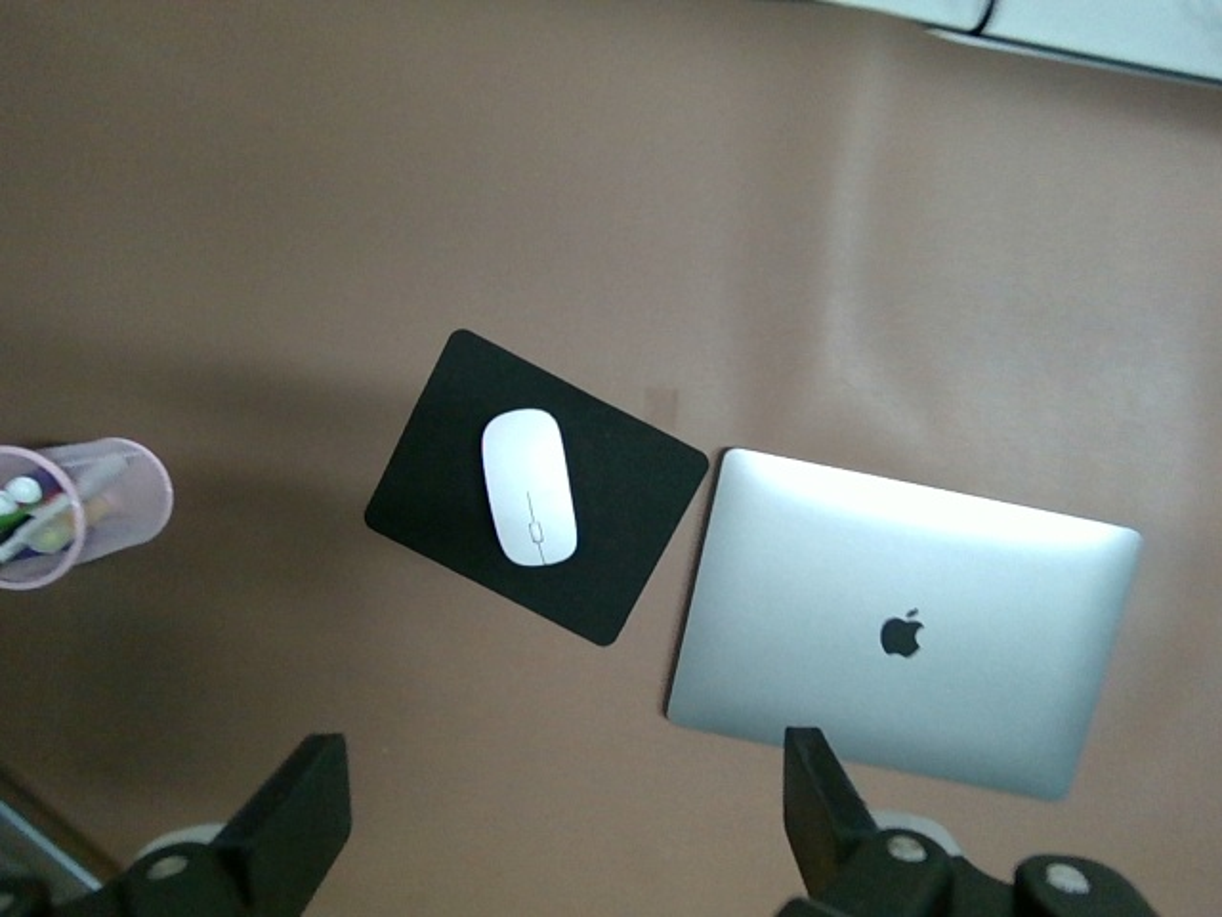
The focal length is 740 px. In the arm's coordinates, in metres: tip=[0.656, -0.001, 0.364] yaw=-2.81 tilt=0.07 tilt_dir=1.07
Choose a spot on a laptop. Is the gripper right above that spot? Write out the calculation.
Laptop: at (930, 625)
Spot straight below the gripper: (628, 485)
Gap right in the picture ≈ 0.217 m
Gap up in the picture ≈ -0.103 m
Picture right, in the arm's axes = (cos(yaw), sin(yaw)) = (cos(-2.81), sin(-2.81)) = (-0.946, -0.326)
Picture up, in the arm's axes = (-sin(yaw), cos(yaw)) = (0.326, -0.946)
Move = gap right * picture right + gap up * picture up = 0.217 * (-0.946, -0.326) + (-0.103) * (0.326, -0.946) = (-0.239, 0.027) m
Goal = tip + move = (0.656, -0.001) + (-0.239, 0.027) = (0.417, 0.026) m
Length of the move = sqrt((-0.239)^2 + 0.027^2) = 0.241 m
Lined up (within 0.02 m)? 0.241 >= 0.02, so no
